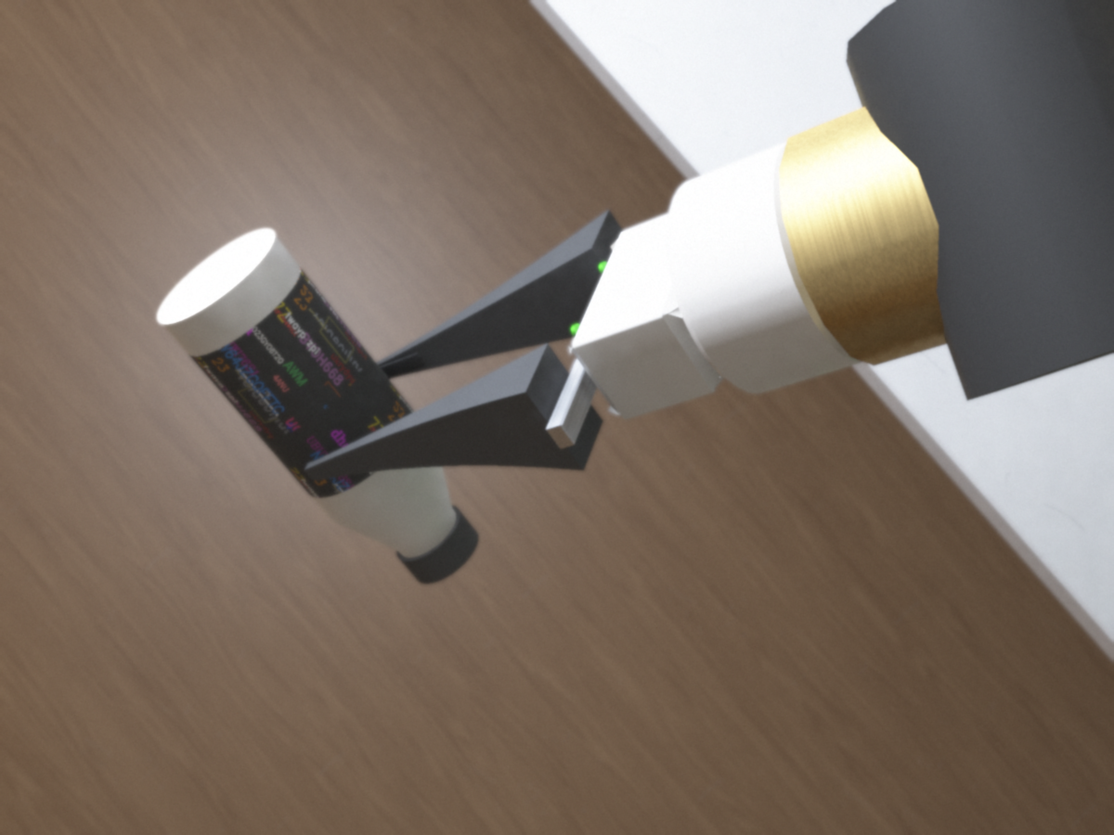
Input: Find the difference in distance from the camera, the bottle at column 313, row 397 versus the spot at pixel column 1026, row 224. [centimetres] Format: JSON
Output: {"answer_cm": 15.2}
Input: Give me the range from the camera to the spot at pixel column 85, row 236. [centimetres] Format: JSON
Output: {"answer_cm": 148.5}
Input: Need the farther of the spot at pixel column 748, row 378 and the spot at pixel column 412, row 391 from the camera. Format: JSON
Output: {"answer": "spot at pixel column 412, row 391"}
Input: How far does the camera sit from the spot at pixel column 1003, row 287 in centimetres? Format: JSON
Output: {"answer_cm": 38.1}
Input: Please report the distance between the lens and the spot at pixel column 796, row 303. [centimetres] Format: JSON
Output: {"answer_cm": 42.4}
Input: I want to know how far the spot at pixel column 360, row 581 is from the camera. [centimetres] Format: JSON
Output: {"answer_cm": 146.1}
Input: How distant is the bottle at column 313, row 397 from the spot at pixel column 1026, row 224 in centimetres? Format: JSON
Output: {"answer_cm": 25.4}
